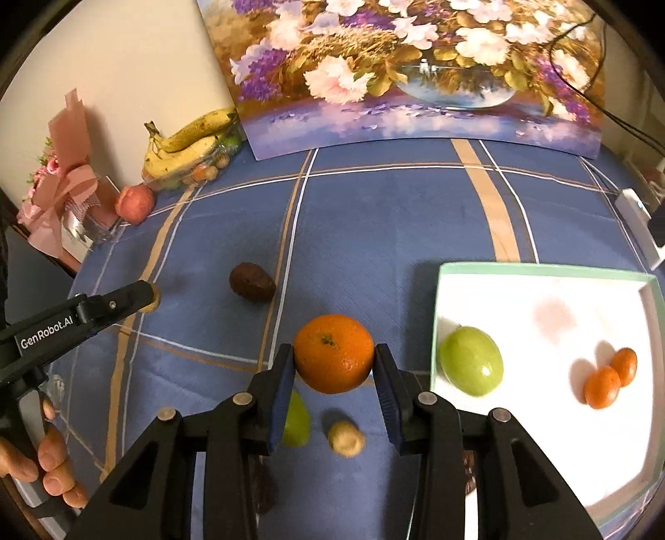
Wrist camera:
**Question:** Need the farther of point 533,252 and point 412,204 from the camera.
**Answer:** point 412,204

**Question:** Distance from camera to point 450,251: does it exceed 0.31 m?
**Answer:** no

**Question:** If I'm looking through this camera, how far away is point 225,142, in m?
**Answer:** about 0.343 m

